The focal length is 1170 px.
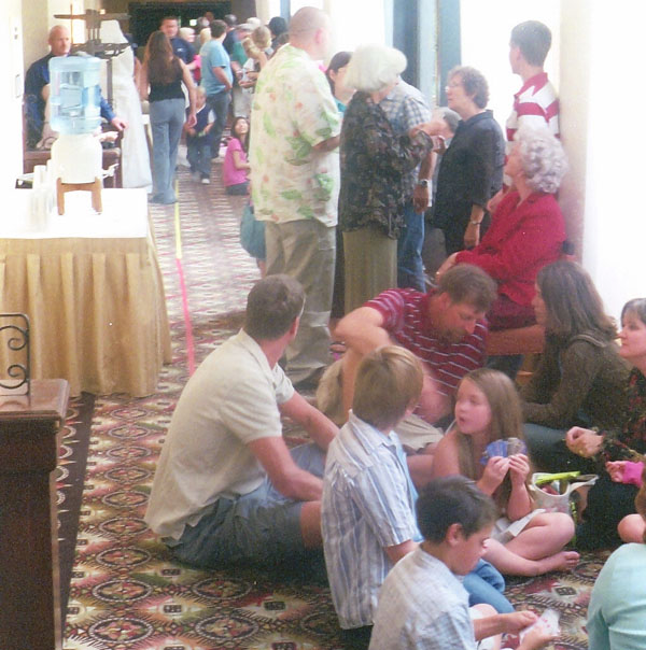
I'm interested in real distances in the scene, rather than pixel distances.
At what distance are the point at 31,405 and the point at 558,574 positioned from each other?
1817mm

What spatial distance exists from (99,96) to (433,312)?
4722mm

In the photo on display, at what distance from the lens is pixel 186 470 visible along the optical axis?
362 cm

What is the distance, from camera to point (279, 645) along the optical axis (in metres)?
3.23

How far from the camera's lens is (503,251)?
4.90 meters

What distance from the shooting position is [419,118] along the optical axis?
217 inches

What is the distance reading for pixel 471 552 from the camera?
8.25 feet

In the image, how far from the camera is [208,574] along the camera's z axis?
3643 millimetres

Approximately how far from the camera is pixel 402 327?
4180mm

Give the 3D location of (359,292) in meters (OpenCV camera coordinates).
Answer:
(0.17, -0.16, 5.57)

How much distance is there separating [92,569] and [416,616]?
1.50 meters

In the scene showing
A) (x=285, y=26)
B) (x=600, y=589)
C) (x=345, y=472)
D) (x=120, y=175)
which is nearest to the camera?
(x=600, y=589)

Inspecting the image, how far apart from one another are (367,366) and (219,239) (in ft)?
20.7

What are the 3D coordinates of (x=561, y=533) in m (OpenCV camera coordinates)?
(0.74, 0.65, 3.64)

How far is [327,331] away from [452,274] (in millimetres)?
1664

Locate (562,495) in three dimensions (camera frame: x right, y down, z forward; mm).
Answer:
(758, 540, 3717)

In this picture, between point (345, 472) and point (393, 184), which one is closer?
point (345, 472)

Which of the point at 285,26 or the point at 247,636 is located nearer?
the point at 247,636

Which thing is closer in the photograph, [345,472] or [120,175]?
[345,472]

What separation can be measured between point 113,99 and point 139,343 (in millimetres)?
5663

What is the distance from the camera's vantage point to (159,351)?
5625 millimetres

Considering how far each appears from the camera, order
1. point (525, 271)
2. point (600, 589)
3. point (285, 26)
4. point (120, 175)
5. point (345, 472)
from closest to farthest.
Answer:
point (600, 589)
point (345, 472)
point (525, 271)
point (120, 175)
point (285, 26)

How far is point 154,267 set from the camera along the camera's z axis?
5.54 m
